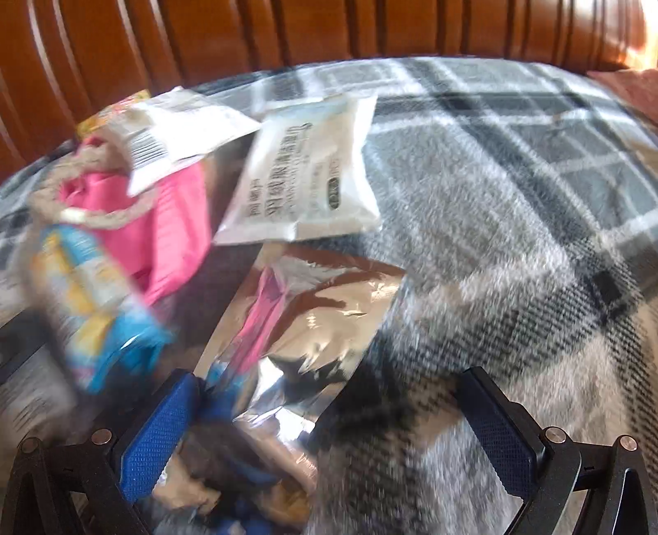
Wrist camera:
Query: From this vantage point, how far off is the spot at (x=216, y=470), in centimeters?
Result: About 8.5 centimeters from the camera.
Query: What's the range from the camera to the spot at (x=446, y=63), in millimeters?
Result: Looks like 238 millimeters.
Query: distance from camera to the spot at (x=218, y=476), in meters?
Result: About 0.084 meters from the camera.
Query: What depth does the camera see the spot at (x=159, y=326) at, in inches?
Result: About 4.5 inches from the camera.
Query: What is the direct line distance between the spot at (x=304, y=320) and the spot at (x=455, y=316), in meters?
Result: My estimate is 0.057 meters.
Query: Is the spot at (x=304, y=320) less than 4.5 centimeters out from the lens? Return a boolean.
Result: false
